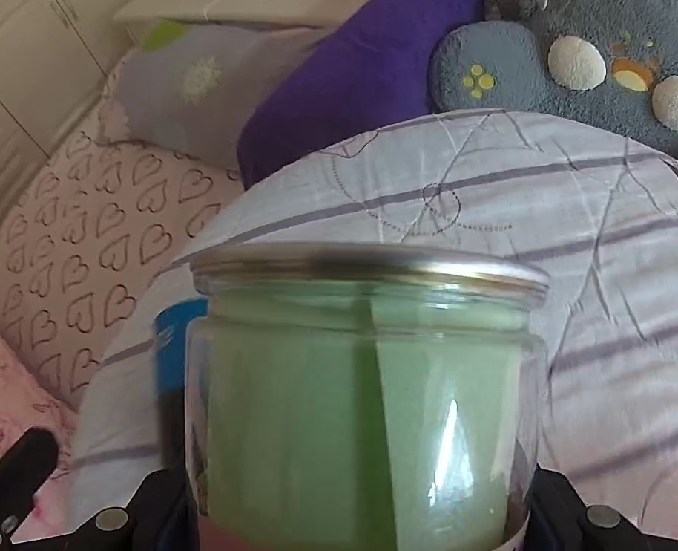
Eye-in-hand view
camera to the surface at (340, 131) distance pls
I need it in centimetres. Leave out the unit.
57.0
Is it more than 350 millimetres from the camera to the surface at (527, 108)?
Yep.
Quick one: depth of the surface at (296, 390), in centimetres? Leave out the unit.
5.9
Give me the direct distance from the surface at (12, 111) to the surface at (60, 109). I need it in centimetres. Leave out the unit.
21.4
